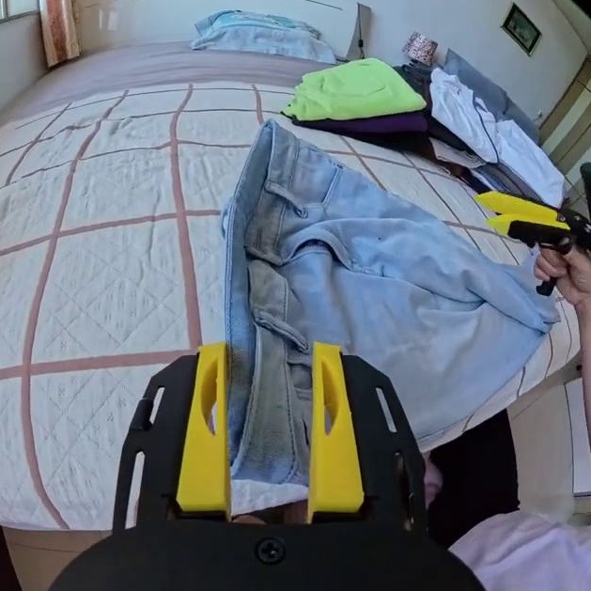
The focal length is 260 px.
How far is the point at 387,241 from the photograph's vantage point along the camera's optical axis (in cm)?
37.8

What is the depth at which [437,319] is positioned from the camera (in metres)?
0.38

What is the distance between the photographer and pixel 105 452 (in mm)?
185

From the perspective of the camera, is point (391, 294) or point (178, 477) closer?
point (178, 477)

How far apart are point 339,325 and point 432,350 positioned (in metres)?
0.16

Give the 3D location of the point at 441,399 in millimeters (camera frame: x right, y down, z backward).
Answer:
(216, 139, -332)

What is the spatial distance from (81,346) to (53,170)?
438mm

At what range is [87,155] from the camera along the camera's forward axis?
0.41m

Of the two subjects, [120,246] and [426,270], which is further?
[426,270]

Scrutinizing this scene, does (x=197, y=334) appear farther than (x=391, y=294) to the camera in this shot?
No

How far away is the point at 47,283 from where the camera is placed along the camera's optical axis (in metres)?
0.25

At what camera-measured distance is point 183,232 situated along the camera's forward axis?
34.5cm

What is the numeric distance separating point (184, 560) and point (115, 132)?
738 millimetres

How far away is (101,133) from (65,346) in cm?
54.3

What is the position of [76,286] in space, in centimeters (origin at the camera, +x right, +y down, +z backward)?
(-27.3, -2.6, -26.1)

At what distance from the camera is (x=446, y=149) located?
0.71 metres

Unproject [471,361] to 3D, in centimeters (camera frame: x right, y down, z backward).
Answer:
(29.6, 9.3, -37.9)

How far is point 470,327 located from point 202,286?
42.9cm

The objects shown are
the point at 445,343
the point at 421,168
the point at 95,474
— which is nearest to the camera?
the point at 95,474

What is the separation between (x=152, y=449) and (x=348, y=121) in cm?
79.9

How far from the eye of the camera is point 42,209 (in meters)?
0.32

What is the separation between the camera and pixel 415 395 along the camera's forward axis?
31.5 centimetres

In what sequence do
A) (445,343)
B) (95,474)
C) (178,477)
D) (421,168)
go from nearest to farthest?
(178,477) → (95,474) → (445,343) → (421,168)
